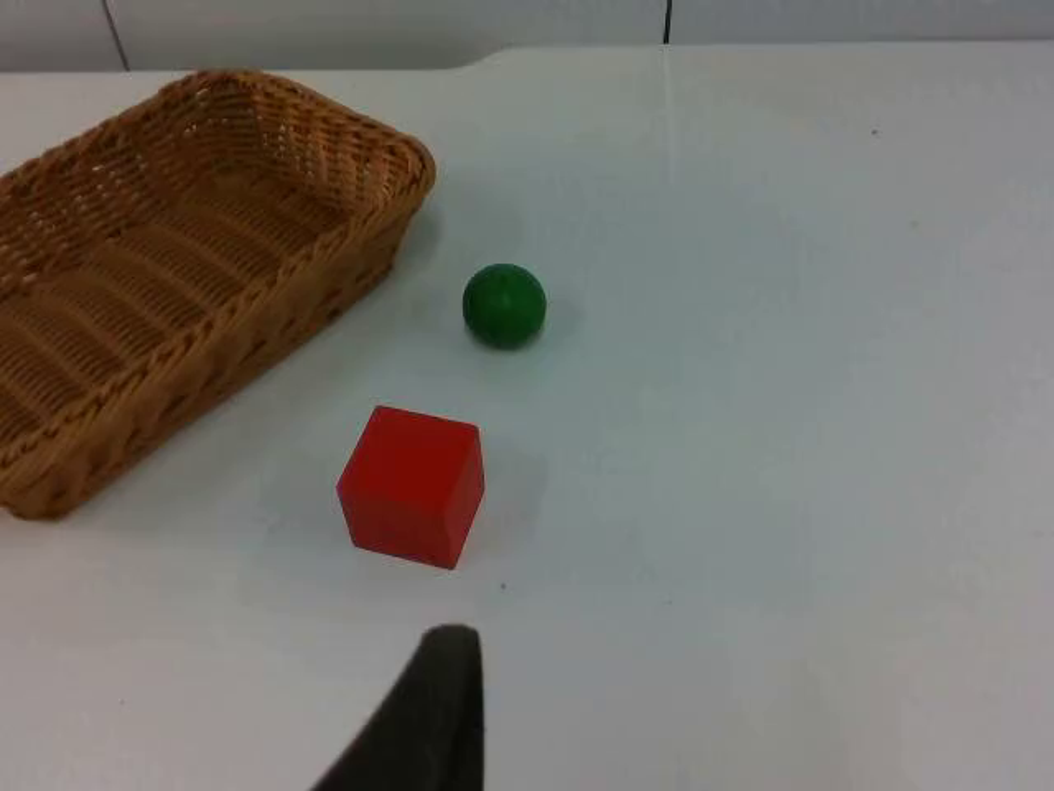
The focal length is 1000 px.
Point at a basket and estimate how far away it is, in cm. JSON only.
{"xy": [195, 234], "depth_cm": 58.0}
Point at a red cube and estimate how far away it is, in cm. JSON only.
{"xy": [412, 482], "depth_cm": 42.6}
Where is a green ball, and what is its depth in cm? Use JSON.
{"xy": [503, 304], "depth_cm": 51.6}
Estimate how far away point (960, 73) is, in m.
0.703
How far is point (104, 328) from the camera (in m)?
0.533
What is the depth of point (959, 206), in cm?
61.1
